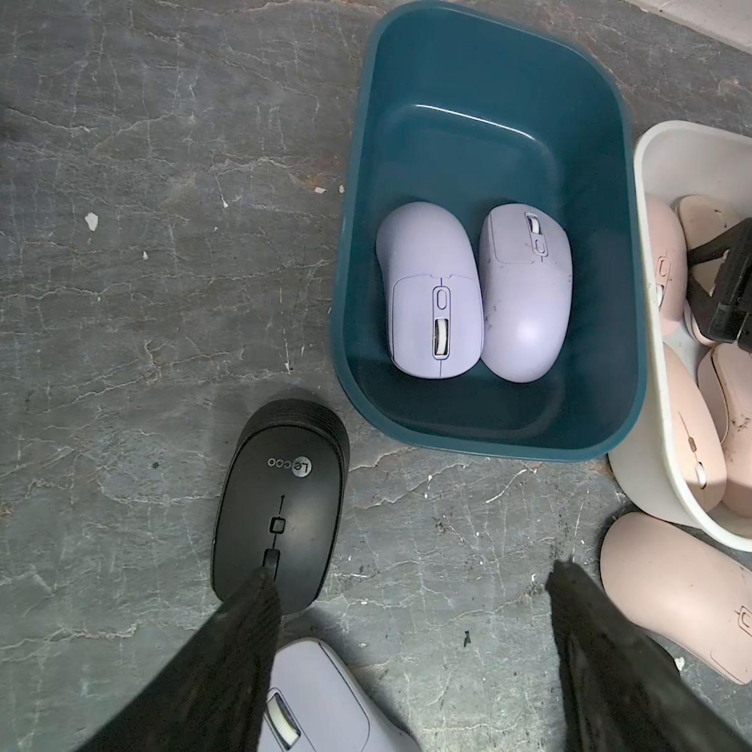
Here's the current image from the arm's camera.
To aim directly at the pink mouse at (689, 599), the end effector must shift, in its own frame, down.
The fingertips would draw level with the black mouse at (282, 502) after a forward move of 90 mm.
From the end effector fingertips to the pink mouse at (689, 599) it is 218 mm.
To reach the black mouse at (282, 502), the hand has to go left.
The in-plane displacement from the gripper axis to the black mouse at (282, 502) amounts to 65 mm to the left and 61 mm down.
